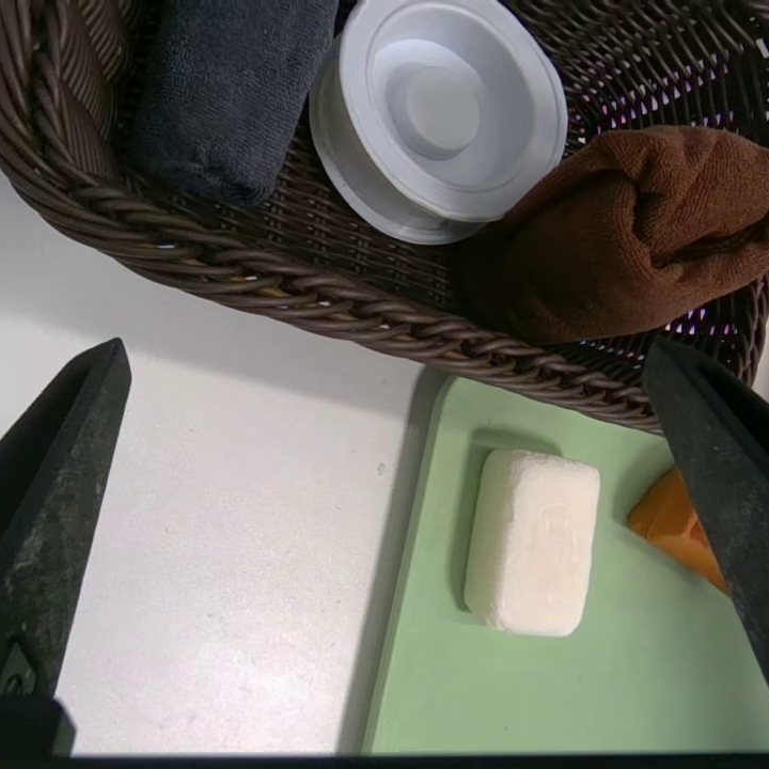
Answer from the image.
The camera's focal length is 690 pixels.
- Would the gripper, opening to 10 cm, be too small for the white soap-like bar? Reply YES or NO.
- NO
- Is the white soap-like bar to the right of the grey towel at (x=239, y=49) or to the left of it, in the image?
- Right
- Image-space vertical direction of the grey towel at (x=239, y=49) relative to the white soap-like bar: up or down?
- Up
